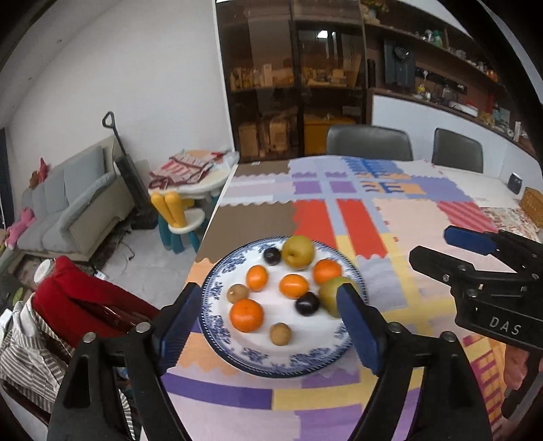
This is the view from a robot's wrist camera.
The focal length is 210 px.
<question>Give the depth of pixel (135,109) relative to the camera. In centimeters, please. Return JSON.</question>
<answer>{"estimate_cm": 125.6}</answer>
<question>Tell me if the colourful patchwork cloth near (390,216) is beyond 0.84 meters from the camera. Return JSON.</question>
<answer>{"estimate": false}</answer>
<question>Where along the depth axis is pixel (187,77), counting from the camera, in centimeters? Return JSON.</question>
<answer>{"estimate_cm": 114.7}</answer>
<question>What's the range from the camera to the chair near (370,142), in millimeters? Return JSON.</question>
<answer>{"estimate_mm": 634}</answer>
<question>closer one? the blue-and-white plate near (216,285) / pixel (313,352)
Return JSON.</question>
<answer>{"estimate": "pixel (313,352)"}</answer>
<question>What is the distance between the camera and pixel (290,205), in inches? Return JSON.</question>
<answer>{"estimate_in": 17.1}</answer>
